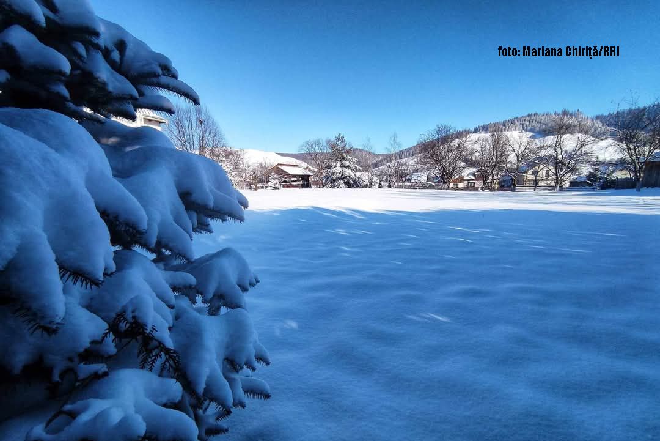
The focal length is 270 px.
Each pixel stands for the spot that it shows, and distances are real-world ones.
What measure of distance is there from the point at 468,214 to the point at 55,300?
32.8ft

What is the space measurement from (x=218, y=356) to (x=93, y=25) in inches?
57.1

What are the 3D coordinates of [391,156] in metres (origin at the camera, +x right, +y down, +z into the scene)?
(12.05, -12.47, 52.44)

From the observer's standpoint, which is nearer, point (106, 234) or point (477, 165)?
point (106, 234)

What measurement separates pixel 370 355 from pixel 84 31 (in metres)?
2.43

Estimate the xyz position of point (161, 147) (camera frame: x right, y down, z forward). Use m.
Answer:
(-0.81, -0.35, 1.29)

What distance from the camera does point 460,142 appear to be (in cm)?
3988

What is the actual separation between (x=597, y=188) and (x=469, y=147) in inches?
694

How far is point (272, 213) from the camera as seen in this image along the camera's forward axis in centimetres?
993

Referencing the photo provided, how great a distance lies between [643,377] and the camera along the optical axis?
1.70 m

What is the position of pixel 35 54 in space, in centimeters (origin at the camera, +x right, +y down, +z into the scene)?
(-108, -61, 98)

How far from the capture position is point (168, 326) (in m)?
0.99

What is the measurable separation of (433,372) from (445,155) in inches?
1678

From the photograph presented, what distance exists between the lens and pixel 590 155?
39656mm

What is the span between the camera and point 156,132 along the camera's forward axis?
4.94 ft

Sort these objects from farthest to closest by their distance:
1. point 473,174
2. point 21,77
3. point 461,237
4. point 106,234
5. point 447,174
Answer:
point 473,174, point 447,174, point 461,237, point 21,77, point 106,234

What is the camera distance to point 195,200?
3.99 feet

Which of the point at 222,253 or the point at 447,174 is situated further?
the point at 447,174

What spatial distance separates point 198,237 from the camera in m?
6.33

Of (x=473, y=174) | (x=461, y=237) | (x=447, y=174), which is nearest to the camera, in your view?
(x=461, y=237)

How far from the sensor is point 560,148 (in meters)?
34.4

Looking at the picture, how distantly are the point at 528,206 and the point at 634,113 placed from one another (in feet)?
72.5

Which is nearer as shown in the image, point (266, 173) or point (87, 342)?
point (87, 342)
